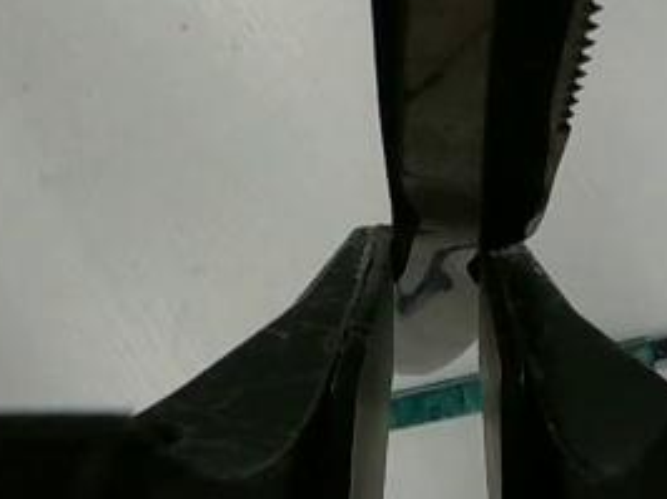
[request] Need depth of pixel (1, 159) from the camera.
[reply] 15.8 inches
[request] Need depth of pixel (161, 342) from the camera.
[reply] 16.0 inches
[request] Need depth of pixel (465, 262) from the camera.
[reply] 5.4 inches
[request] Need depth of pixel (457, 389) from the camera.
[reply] 14.5 inches
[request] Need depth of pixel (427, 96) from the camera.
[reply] 4.0 inches
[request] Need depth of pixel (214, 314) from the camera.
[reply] 15.5 inches
